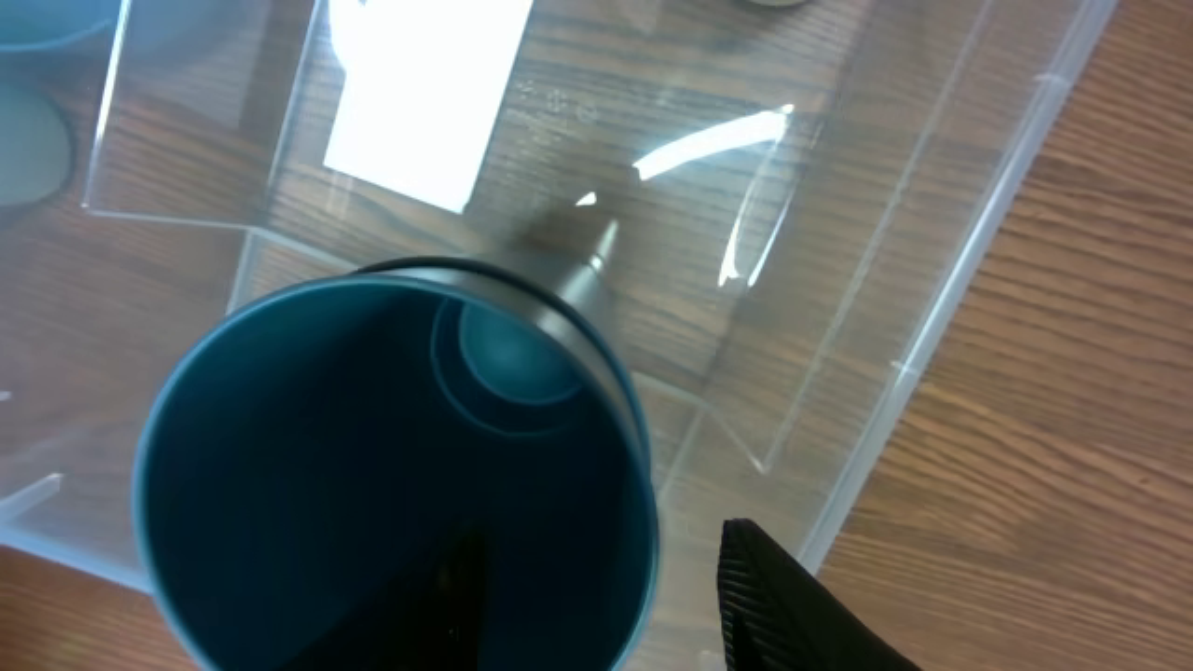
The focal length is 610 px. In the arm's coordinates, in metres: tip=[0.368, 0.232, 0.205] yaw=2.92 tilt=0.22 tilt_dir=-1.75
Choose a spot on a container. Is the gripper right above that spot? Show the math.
Container: at (317, 138)
Where the gripper would land: (598, 314)
Offset right in the image ~ -0.135 m
Offset up in the image ~ 0.084 m
Image right, in the arm's axes = (cos(yaw), sin(yaw)) = (cos(2.92), sin(2.92)) = (-0.976, 0.220)
Image up, in the arm's axes = (-sin(yaw), cos(yaw)) = (-0.220, -0.976)
Move = offset right * image right + offset up * image up = -0.135 * (-0.976, 0.220) + 0.084 * (-0.220, -0.976) = (0.113, -0.112) m
Goal = tip + move = (0.368, 0.232) + (0.113, -0.112) = (0.481, 0.120) m
Distance to move = sqrt(0.113**2 + (-0.112)**2) = 0.159 m
Lined up (within 0.02 m)? 0.159 >= 0.02, so no
